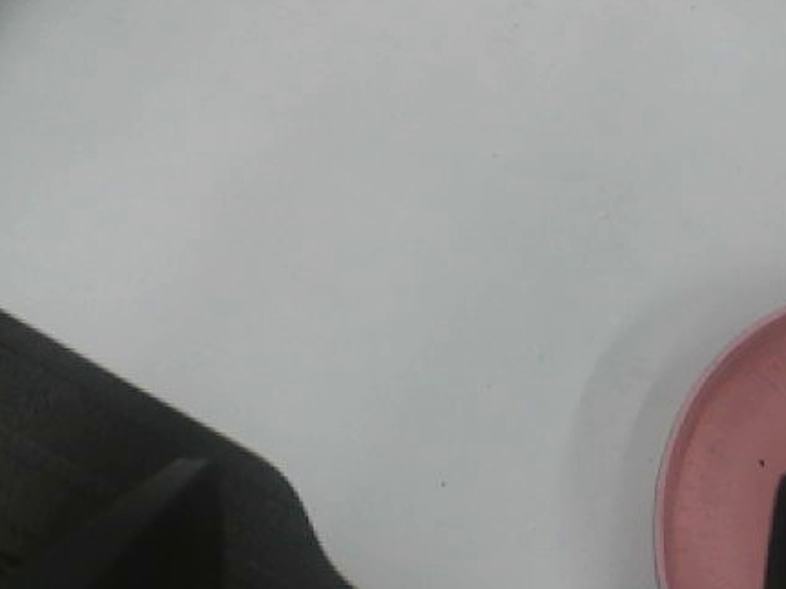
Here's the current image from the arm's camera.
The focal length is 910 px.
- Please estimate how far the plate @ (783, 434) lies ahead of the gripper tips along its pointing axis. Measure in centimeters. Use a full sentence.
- Projected onto the approach axis, the distance from the fingertips to the plate @ (783, 434) comes to 22.3 cm.
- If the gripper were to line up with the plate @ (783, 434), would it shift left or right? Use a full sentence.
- Relative to my fingers, the plate @ (783, 434) is on my right.
